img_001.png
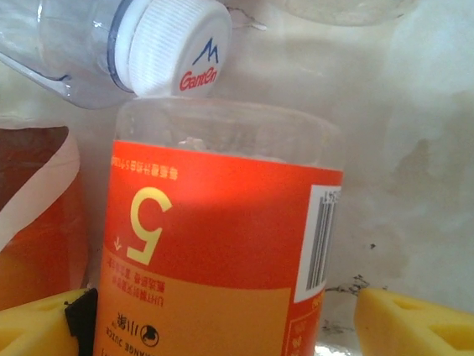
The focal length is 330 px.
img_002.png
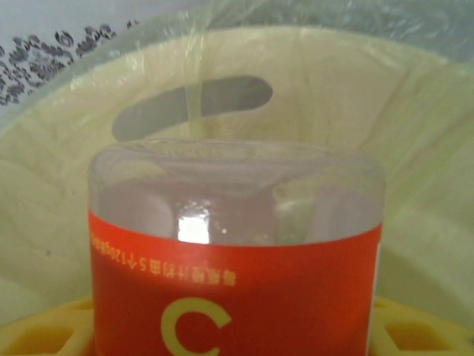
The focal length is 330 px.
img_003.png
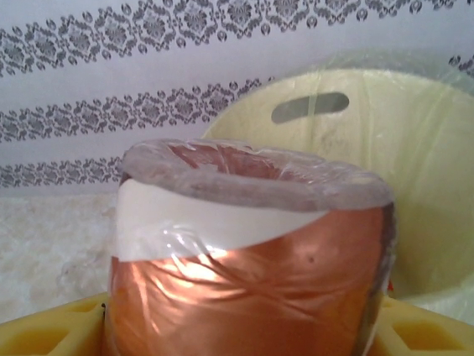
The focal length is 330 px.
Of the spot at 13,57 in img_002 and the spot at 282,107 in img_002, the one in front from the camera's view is the spot at 282,107 in img_002.
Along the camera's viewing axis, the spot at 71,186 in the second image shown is 166 mm out.
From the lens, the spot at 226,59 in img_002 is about 162 mm away.
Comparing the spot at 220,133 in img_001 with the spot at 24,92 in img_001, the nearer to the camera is the spot at 220,133 in img_001.
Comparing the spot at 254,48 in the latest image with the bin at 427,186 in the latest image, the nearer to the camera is the bin at 427,186 in the latest image.
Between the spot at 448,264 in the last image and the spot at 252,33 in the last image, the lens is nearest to the spot at 448,264 in the last image.
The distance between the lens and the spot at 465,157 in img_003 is 309 mm.
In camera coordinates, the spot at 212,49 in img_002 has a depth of 156 mm.
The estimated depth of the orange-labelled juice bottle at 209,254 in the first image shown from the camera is 62 mm.
